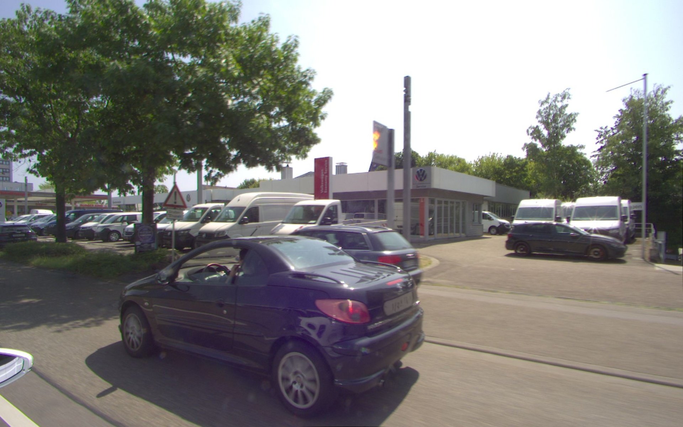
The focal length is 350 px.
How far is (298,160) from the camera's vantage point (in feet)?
47.5

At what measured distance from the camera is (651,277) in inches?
393

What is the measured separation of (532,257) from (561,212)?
20.7ft

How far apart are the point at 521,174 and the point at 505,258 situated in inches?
2135

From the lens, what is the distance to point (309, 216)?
48.0 ft

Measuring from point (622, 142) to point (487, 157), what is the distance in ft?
80.2

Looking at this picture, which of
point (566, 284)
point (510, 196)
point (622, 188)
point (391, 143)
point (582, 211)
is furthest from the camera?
point (510, 196)

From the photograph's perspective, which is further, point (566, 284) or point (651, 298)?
point (566, 284)

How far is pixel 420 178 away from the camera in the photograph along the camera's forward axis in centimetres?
1979

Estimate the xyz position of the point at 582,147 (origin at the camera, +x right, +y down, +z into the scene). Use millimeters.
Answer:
(31935, -9306, 46328)

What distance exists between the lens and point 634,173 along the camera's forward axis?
41437mm

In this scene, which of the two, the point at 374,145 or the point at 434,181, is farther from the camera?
the point at 434,181

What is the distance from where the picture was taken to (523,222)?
719 inches

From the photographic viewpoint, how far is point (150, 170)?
38.1 feet

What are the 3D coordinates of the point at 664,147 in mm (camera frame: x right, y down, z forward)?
(40746, -8828, 44142)

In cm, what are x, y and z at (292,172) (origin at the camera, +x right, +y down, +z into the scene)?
(-512, -478, 3625)

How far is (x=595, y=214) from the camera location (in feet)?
57.1

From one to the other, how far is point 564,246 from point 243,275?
14.3 meters

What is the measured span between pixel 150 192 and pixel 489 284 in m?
10.8

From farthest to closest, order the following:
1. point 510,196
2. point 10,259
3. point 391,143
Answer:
point 510,196
point 10,259
point 391,143

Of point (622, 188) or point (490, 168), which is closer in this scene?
point (622, 188)

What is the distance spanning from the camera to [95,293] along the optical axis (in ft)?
26.2

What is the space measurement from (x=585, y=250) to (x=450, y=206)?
40.2 feet
